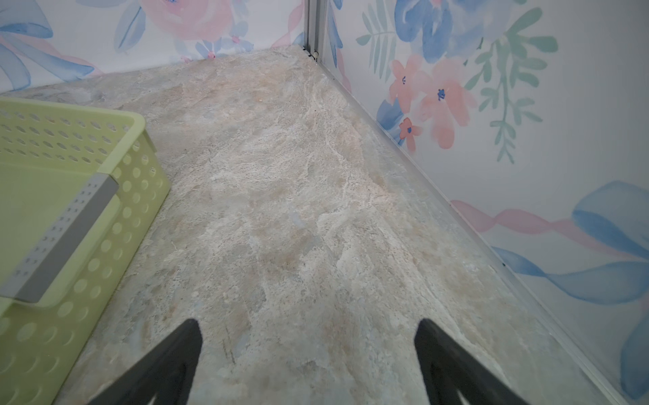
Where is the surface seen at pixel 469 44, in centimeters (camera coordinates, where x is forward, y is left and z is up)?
(22.3, -15.7, 14.5)

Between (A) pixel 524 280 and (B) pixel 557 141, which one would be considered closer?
(B) pixel 557 141

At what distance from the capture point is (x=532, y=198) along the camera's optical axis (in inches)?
8.28

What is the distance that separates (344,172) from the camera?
299mm

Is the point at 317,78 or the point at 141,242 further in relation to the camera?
the point at 317,78

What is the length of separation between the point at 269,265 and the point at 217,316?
5.8 cm

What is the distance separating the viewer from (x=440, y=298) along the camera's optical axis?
213 millimetres

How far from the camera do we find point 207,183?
26.7 centimetres

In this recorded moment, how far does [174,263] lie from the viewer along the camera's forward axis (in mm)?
214

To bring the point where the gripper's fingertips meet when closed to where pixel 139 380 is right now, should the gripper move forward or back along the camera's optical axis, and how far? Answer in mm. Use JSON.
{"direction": "back", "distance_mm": 31}

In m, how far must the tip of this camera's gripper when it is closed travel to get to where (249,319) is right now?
0.119

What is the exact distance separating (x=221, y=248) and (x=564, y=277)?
1.045ft

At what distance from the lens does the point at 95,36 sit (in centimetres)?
37.2

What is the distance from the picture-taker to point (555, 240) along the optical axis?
20.3cm

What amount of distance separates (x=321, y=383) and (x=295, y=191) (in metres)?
0.176

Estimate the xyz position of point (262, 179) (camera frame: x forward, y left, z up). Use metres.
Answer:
(0.279, 0.058, 0.027)

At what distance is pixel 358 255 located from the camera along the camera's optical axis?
0.231 m

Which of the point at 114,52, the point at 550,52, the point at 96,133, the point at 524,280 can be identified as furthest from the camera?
the point at 114,52

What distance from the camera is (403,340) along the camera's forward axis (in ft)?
0.623

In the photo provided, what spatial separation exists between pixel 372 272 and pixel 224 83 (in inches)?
15.04

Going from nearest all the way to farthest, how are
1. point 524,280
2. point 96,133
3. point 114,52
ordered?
point 96,133
point 524,280
point 114,52

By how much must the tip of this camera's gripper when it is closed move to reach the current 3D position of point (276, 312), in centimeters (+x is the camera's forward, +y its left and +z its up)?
(10.2, 3.0, -3.8)

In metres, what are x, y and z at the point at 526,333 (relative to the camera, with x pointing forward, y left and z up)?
(0.201, -0.192, -0.108)

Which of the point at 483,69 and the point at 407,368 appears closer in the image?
the point at 407,368

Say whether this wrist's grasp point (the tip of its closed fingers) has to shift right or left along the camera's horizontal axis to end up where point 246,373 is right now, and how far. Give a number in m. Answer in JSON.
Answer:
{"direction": "left", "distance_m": 0.049}

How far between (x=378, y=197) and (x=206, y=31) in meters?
0.432

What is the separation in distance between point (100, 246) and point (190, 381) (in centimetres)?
14.8
